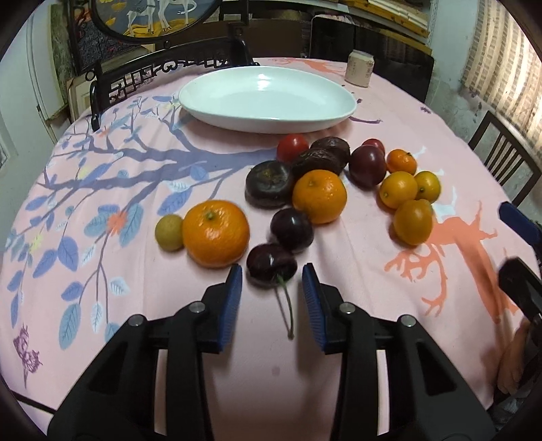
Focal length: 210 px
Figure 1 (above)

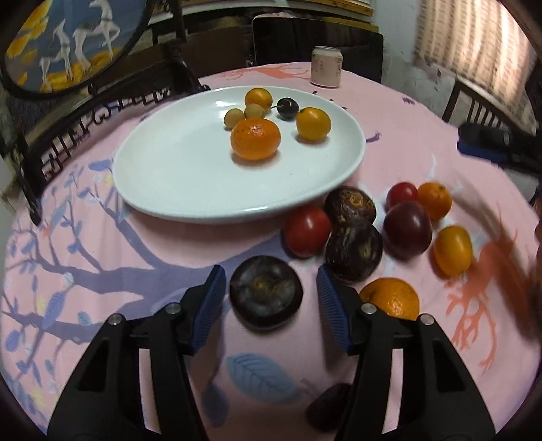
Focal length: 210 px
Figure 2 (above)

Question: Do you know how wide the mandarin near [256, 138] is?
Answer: About 4.5 cm.

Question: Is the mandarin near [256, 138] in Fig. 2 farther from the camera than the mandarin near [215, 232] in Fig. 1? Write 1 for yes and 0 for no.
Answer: 1

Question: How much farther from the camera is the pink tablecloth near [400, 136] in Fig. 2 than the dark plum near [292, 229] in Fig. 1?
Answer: 11.1 cm.

